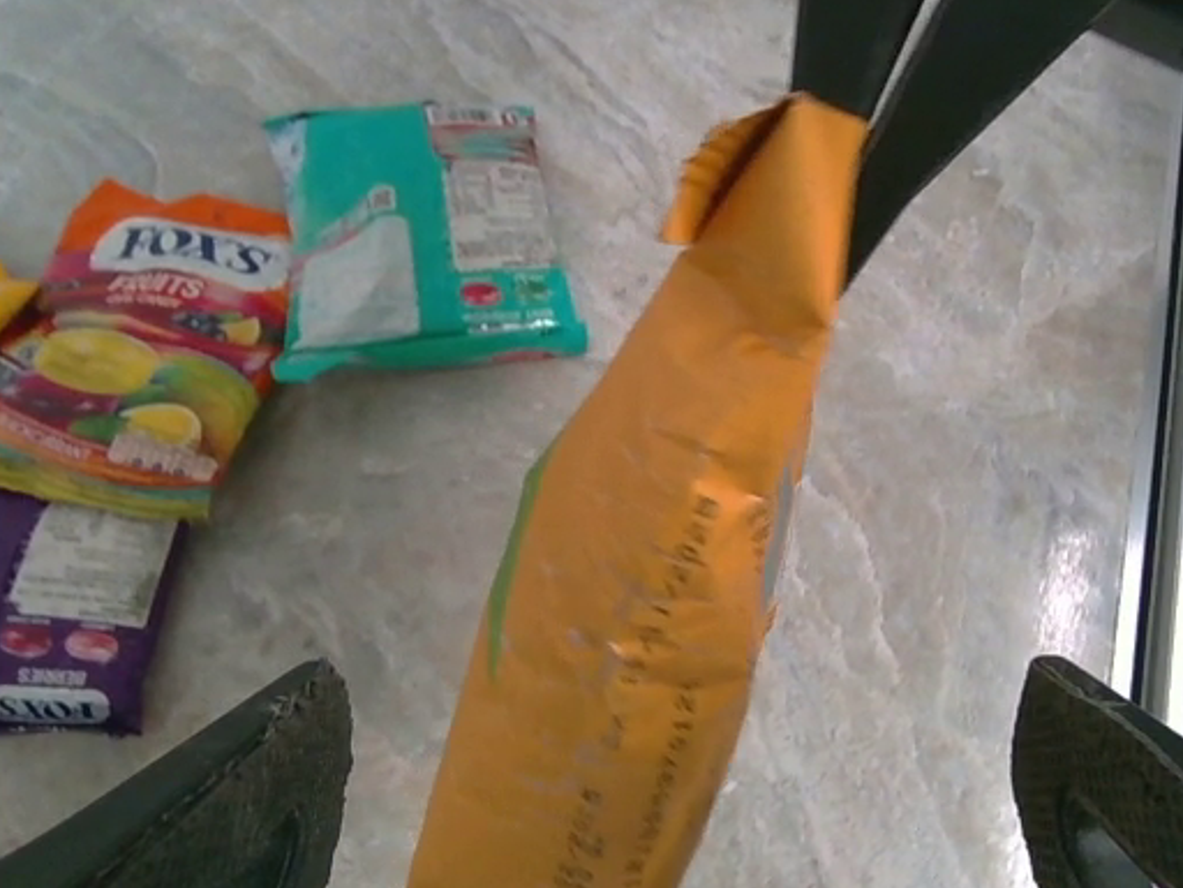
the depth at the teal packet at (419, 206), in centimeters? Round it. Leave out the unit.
41

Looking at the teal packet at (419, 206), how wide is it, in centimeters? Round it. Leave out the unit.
12

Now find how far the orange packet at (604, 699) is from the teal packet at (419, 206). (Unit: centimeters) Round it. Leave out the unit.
35

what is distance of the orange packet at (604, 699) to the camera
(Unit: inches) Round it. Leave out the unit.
4

